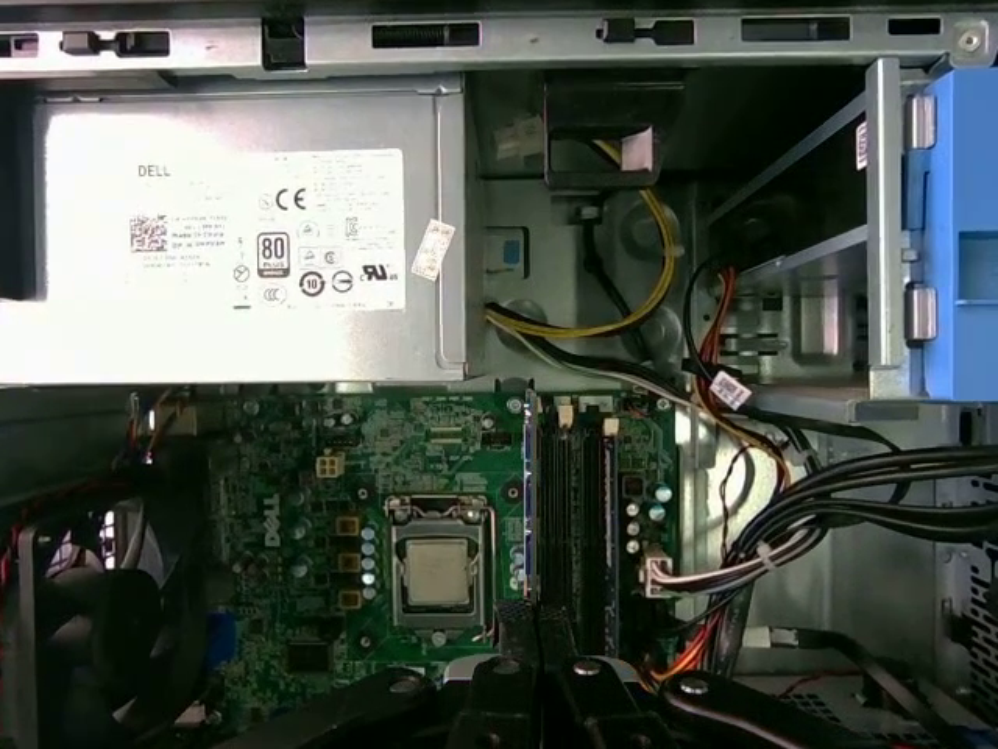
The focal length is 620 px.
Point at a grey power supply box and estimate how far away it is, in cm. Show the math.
Location: (237, 233)
Opposite edges: (35, 231), (472, 229)
Apparent size = √((472 − 35)² + (231 − 229)²) = 437 px
Actual size ≈ 11.9 cm
Depth = focal length × actual size ÷ apparent size = 620 × 11.9 ÷ 437 = 16.9 cm
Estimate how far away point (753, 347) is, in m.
0.306
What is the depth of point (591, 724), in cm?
8.7
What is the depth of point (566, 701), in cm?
9.9
